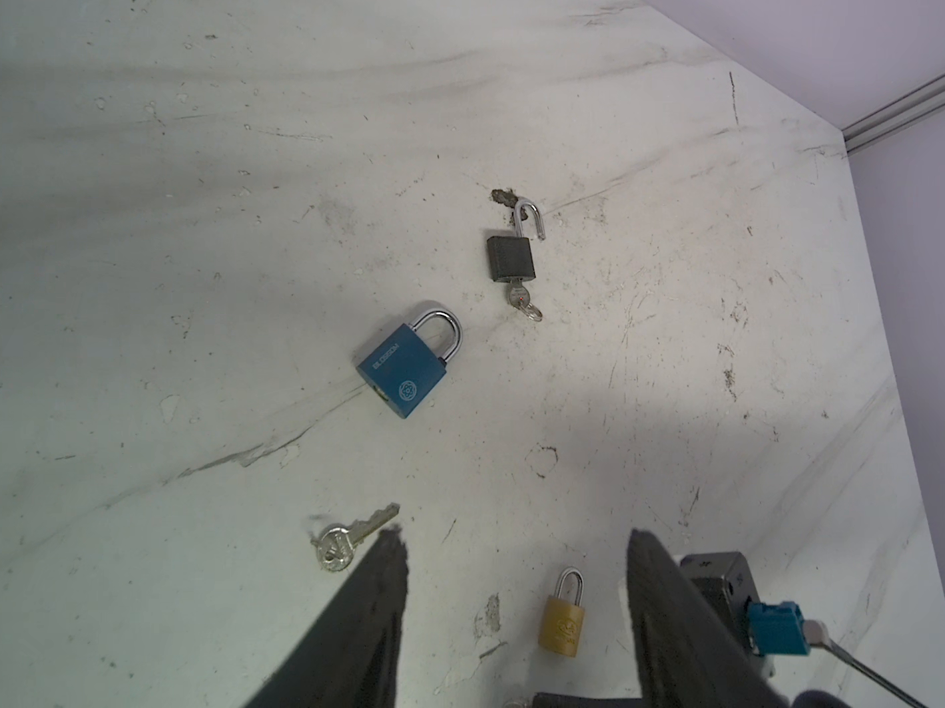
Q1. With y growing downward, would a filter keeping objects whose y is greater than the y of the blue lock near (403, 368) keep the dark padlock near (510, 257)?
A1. no

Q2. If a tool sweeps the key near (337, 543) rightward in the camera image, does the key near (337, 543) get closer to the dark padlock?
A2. yes

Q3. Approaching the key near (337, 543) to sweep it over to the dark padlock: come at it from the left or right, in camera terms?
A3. left

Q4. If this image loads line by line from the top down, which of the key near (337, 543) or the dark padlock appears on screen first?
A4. the dark padlock

